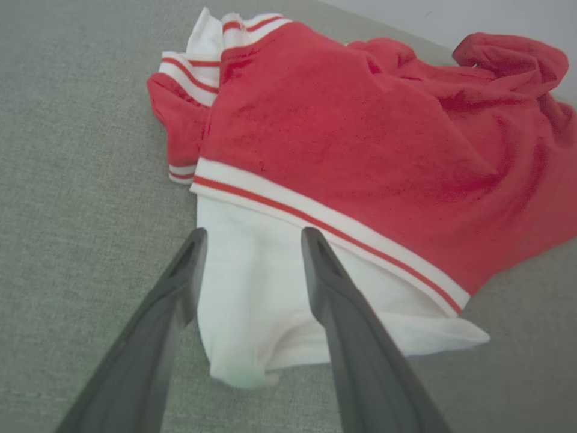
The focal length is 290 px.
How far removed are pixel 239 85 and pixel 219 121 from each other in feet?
0.082

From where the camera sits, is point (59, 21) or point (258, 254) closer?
point (258, 254)

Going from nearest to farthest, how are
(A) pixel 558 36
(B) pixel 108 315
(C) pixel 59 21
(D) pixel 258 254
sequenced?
(B) pixel 108 315, (D) pixel 258 254, (C) pixel 59 21, (A) pixel 558 36

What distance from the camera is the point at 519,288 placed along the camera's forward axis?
0.202m

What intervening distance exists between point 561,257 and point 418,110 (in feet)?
0.538

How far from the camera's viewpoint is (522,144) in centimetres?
23.5

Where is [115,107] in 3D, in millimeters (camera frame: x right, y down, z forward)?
(-105, -66, 166)

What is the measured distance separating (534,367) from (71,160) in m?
0.291

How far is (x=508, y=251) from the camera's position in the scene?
0.666ft

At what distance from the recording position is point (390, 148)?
18.2cm

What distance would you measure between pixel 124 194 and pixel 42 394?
97 millimetres

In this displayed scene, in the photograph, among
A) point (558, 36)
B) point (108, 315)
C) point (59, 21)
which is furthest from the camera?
point (558, 36)

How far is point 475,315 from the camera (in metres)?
0.182

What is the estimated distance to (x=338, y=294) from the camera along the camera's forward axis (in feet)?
0.276

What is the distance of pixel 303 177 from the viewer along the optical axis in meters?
0.169

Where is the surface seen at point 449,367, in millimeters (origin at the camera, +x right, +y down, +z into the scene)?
(88, 82, 163)

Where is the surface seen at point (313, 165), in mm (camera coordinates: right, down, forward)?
(14, -29, 171)

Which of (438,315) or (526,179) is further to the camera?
(526,179)

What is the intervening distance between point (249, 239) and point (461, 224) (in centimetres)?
13.6

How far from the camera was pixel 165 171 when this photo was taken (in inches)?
6.21

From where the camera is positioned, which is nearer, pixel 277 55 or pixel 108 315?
pixel 108 315

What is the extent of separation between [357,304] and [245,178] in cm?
9.9

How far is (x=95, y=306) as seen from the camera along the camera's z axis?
121 mm
